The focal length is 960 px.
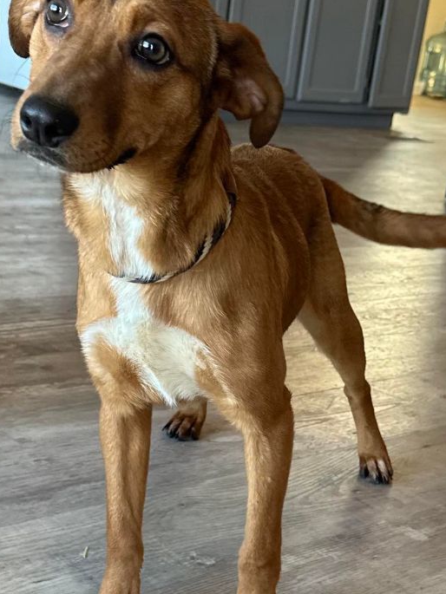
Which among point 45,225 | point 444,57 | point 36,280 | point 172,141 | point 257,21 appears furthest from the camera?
point 444,57

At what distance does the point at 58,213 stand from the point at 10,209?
19 cm

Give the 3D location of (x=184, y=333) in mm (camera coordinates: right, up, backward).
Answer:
(-55, -52, -1371)

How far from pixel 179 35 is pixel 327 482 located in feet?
3.43

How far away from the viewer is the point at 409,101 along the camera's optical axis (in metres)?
7.95

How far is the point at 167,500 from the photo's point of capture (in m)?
1.83

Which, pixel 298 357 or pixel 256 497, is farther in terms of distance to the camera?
pixel 298 357

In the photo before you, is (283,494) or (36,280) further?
(36,280)

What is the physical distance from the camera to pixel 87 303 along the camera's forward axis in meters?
1.45

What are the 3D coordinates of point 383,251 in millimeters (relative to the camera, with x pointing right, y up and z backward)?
(648, 186, -3900)

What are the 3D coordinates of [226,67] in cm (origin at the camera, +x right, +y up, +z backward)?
(1, 33, -138)

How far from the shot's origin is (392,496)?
195 cm

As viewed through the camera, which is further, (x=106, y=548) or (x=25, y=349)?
(x=25, y=349)

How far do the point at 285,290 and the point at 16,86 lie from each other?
4802mm

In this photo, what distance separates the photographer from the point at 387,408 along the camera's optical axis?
2.36 m

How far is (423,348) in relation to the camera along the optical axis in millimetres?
2805

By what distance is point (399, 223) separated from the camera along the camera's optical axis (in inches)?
78.4

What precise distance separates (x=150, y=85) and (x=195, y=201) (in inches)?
7.3

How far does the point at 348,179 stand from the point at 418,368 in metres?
2.59

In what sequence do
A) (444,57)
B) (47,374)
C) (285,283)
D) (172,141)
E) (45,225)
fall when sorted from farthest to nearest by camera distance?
(444,57) → (45,225) → (47,374) → (285,283) → (172,141)

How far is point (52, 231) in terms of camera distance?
3.49 meters

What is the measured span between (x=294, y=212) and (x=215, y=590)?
0.68 metres

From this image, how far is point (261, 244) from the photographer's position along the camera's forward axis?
4.79 feet
